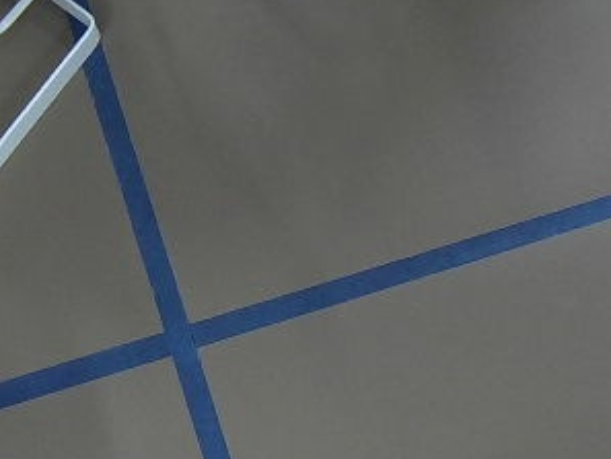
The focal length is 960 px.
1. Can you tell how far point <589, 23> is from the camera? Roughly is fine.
0.42 metres.
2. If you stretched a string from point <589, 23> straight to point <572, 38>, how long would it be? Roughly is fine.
0.01 metres.
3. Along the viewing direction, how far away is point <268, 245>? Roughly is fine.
0.39 metres.
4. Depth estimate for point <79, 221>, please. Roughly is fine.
0.39 metres.
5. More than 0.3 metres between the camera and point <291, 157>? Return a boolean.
True
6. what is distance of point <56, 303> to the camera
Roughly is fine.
0.38 metres.
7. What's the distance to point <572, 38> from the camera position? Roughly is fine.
0.42 metres.
